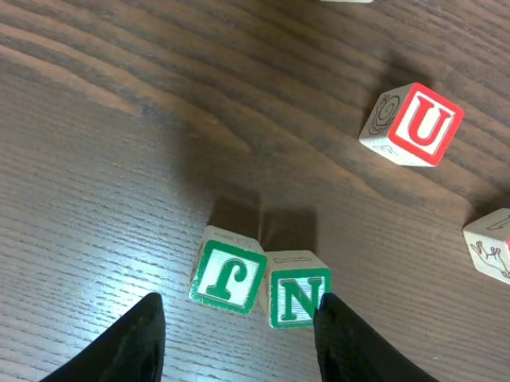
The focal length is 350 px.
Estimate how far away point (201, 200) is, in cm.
18.3
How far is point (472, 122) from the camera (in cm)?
19.5
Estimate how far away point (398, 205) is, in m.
0.196
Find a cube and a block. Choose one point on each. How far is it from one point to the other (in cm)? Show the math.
Cube: pixel (228, 268), depth ~ 15.7 cm
Block: pixel (415, 120), depth ~ 16.0 cm
Difference across the image ~ 11.1 cm
Depth difference = 16.0 - 15.7 = 0.3 cm
Straight-line distance = sqrt(difference across the image**2 + depth difference**2) = sqrt(11.1**2 + 0.3**2) = 11.1 cm
